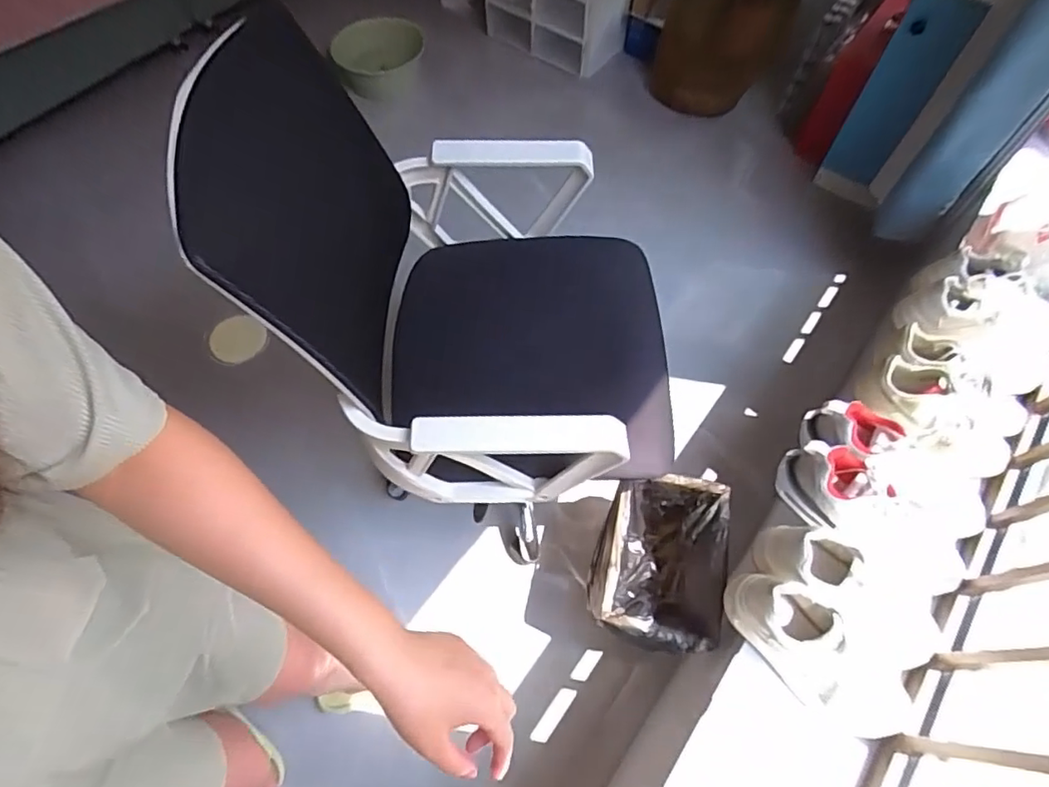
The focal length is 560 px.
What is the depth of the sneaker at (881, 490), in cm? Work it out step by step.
Opposite edges: (775, 477), (981, 500)
Physical size parallel to the image plane ≈ 30.7 cm
Size in pixels = sqrt((981 - 775)^2 + (500 - 477)^2) = 207 px
Depth = focal length * physical size / size in pixels = 560 * 30.7 / 207 = 83.1 cm
